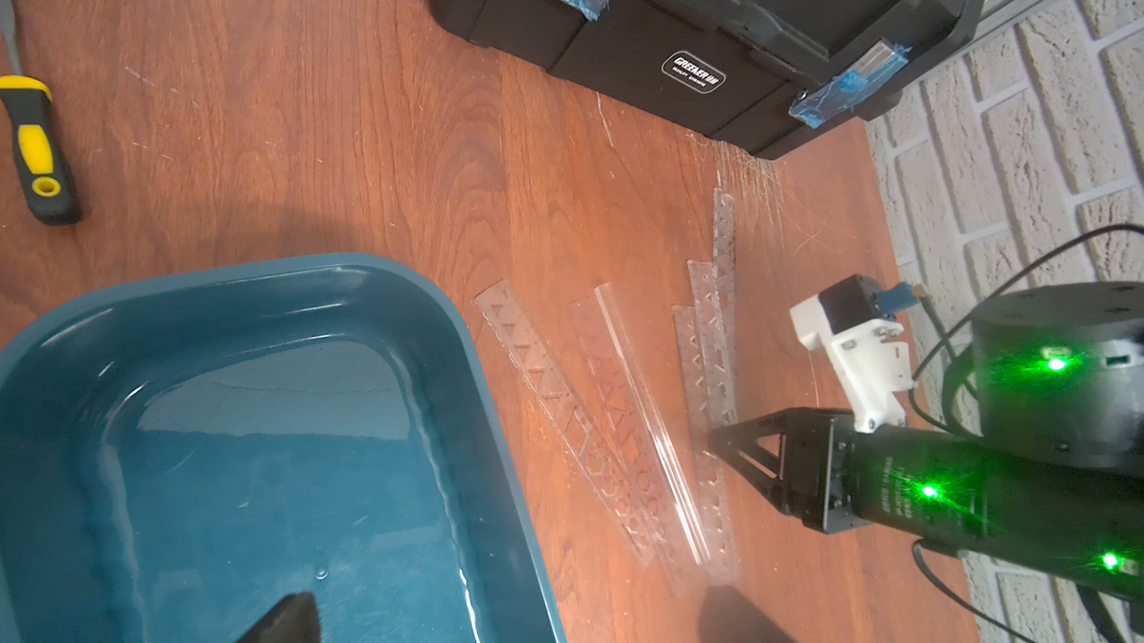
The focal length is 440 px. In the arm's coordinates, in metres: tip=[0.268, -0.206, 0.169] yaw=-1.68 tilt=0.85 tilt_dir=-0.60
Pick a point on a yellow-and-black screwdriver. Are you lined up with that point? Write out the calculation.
Yellow-and-black screwdriver: at (37, 145)
Spot straight below the gripper: (371, 531)
Gap right in the image ≈ -0.151 m
Gap up in the image ≈ 0.153 m
Image right, in the arm's axes = (cos(yaw), sin(yaw)) = (cos(-1.68), sin(-1.68)) = (-0.109, -0.994)
Image up, in the arm's axes = (-sin(yaw), cos(yaw)) = (0.994, -0.109)
Move = gap right * image right + gap up * image up = -0.151 * (-0.109, -0.994) + 0.153 * (0.994, -0.109) = (0.169, 0.133) m
New position = tip + move = (0.268, -0.206) + (0.169, 0.133) = (0.437, -0.073) m
Length of the move = sqrt(0.169^2 + 0.133^2) = 0.215 m
Lined up (within 0.02 m)? 0.215 >= 0.02, so no
